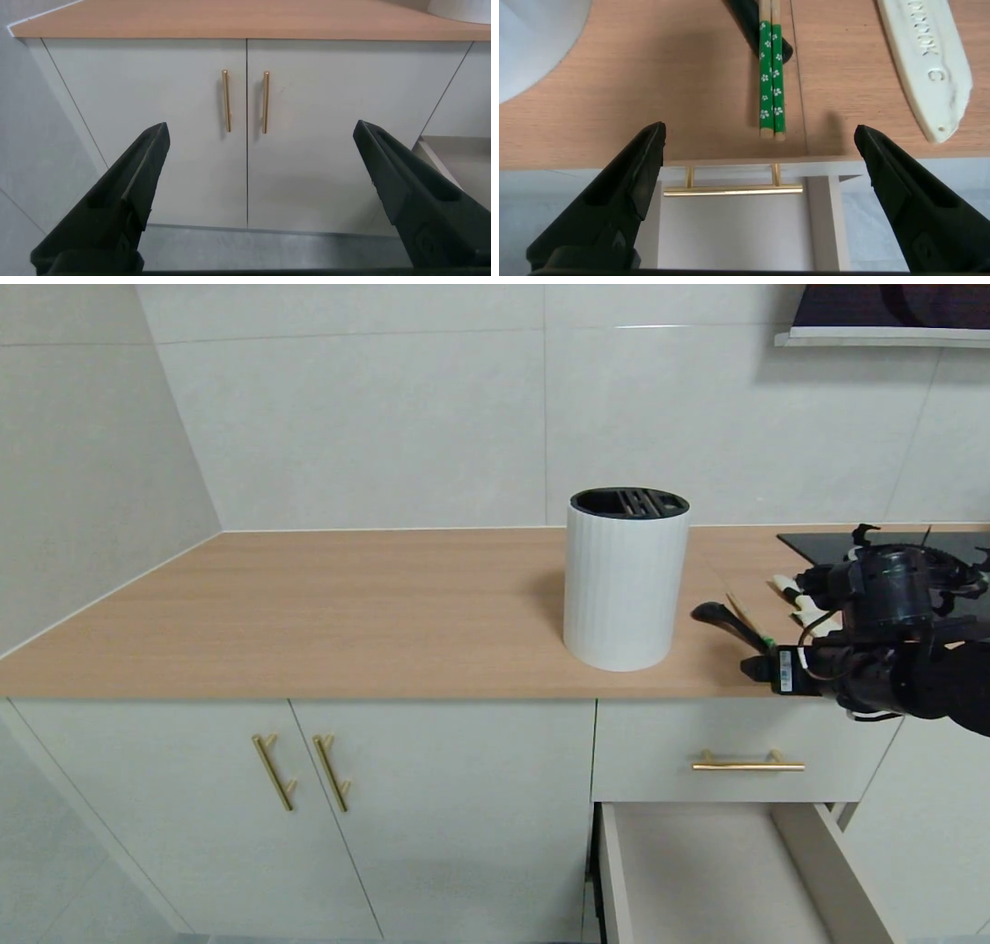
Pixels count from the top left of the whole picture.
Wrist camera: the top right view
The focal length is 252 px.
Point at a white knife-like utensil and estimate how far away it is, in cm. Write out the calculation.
Location: (925, 65)
Edges: (897, 75), (965, 53)
Size in the image = sqrt((965 - 897)^2 + (75 - 53)^2) = 71 px
True size: about 4.6 cm
Distance = focal length * true size / size in the image = 252 * 4.6 / 71 = 16.3 cm
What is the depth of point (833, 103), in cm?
17.2
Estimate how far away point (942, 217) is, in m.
0.070
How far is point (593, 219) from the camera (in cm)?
6.7
